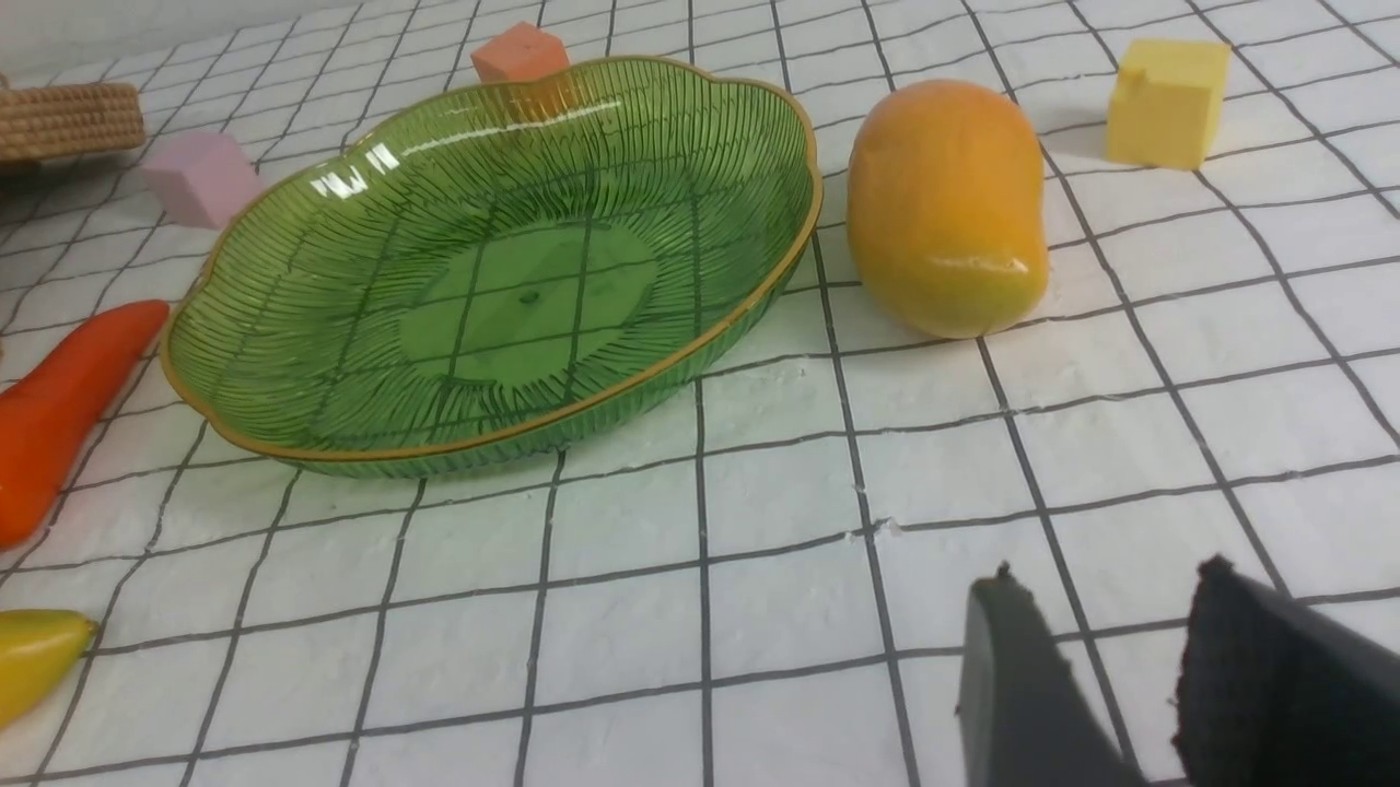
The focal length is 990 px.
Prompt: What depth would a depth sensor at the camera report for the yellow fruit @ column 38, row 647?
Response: 28.7 cm.

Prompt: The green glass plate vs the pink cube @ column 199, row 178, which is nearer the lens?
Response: The green glass plate.

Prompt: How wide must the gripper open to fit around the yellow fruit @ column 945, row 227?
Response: 6.0 cm.

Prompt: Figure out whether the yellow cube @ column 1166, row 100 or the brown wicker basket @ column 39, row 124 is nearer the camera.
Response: The yellow cube.

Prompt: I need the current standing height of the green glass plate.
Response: 3.8 cm.

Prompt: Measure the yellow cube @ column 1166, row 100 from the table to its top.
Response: 3.3 cm.

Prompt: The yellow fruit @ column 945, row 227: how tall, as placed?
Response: 5.6 cm.

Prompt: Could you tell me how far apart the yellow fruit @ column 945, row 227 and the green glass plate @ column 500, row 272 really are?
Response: 20.1 cm.

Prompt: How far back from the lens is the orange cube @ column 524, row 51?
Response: 49.2 cm.

